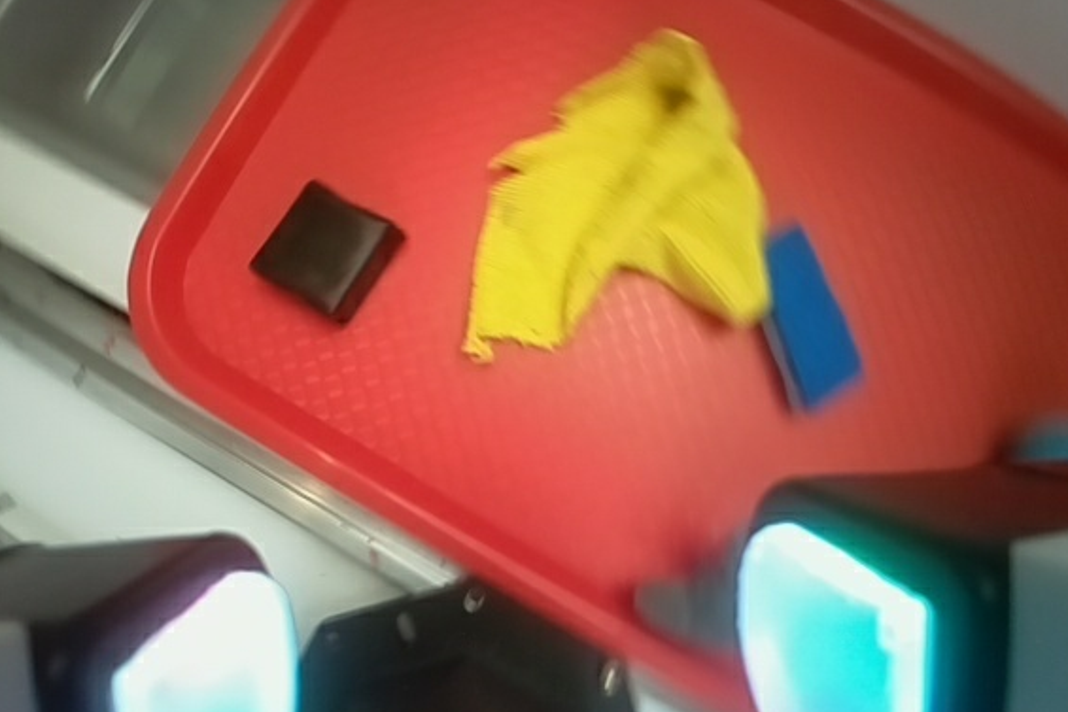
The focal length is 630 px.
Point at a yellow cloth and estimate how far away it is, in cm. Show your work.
Position in the image: (630, 193)
Opposite edges: (486, 208), (752, 171)
Size in the image = √((752 - 486)² + (208 - 171)²) = 269 px
Physical size ≈ 10.8 cm
Depth = focal length · physical size / size in the image = 630 · 10.8 / 269 = 25.3 cm
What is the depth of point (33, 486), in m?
0.251
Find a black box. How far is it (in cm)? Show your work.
Position in the image: (327, 248)
Opposite edges: (282, 221), (375, 283)
Size in the image = √((375 - 282)² + (283 - 221)²) = 112 px
Physical size ≈ 4.3 cm
Depth = focal length · physical size / size in the image = 630 · 4.3 / 112 = 24.2 cm
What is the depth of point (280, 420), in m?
0.246
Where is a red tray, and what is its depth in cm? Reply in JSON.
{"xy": [571, 442], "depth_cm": 25.2}
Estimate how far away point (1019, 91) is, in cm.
26.5
